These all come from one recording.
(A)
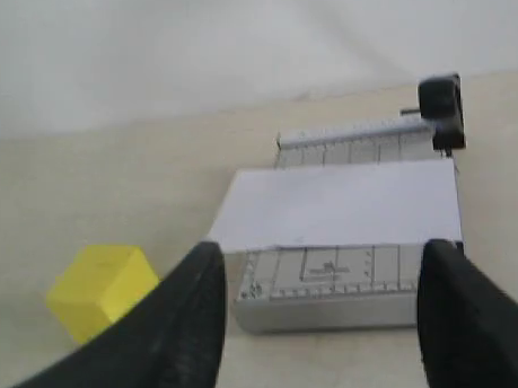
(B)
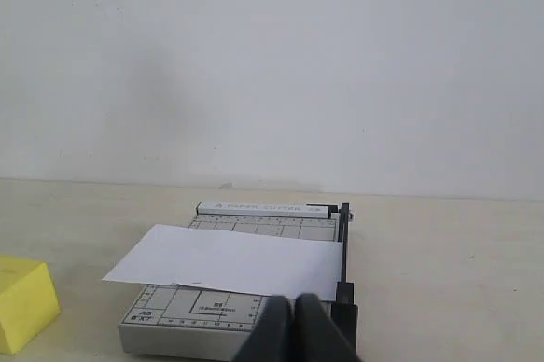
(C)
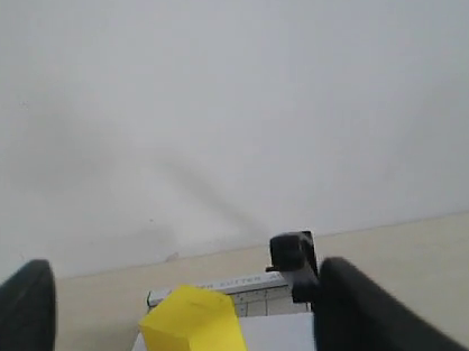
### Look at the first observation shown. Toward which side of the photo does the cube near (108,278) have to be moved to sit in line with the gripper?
right

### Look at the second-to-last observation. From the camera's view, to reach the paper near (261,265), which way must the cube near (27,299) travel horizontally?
right

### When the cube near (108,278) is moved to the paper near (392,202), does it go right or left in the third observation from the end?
right

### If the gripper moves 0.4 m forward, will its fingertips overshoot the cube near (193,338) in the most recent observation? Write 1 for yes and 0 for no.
1

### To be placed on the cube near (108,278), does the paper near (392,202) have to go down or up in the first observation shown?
down

